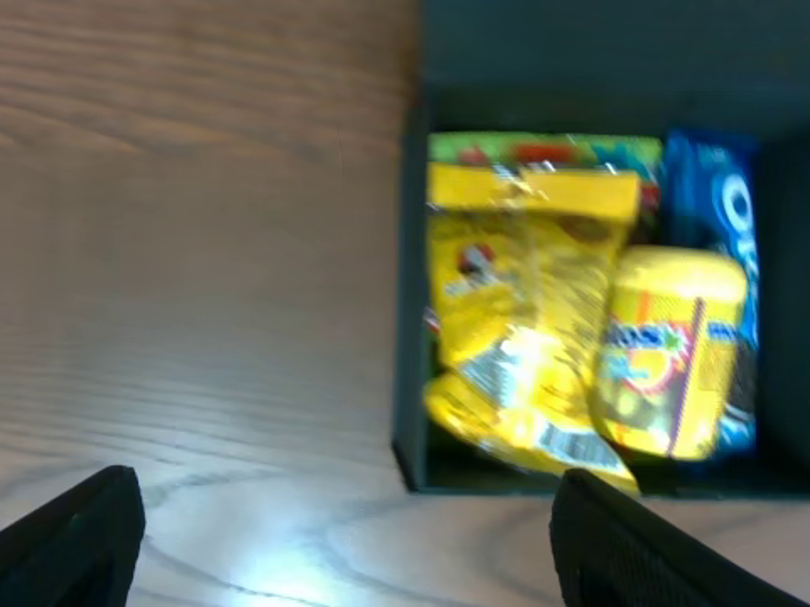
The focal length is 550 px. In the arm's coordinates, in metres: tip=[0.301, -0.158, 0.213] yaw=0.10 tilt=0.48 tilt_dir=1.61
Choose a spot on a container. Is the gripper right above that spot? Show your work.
Container: at (807, 253)
Going straight down, the gripper lands at: (327, 369)
Gap right in the image ≈ 0.232 m
Gap up in the image ≈ 0.062 m
Image right, in the arm's axes = (cos(yaw), sin(yaw)) = (cos(0.10), sin(0.10)) = (0.995, 0.100)
Image up, in the arm's axes = (-sin(yaw), cos(yaw)) = (-0.100, 0.995)
Move = gap right · image right + gap up · image up = 0.232 · (0.995, 0.100) + 0.062 · (-0.100, 0.995) = (0.225, 0.085) m
New position = tip + move = (0.301, -0.158) + (0.225, 0.085) = (0.526, -0.073) m
Length of the move = √(0.225² + 0.085²) = 0.241 m
Lined up (within 0.02 m)? 0.241 ≥ 0.02, so no
